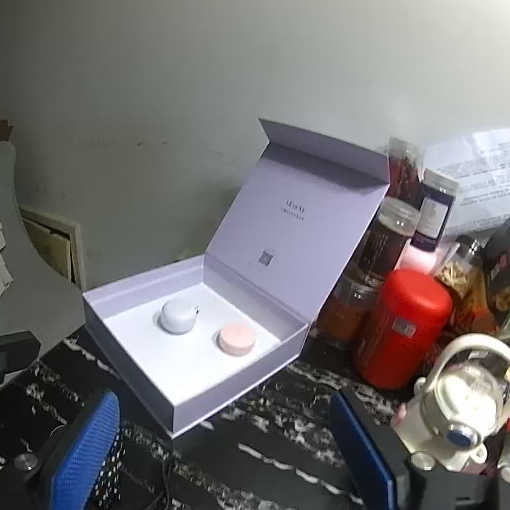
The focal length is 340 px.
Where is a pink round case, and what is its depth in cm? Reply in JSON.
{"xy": [237, 338], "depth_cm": 46.3}
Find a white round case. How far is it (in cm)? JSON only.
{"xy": [178, 316], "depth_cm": 46.8}
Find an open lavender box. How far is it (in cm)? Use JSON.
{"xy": [139, 378], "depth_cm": 36.5}
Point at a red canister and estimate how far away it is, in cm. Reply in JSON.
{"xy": [402, 328], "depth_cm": 38.3}
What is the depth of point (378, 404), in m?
0.418
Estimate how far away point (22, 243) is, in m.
0.915
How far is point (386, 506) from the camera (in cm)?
6.3
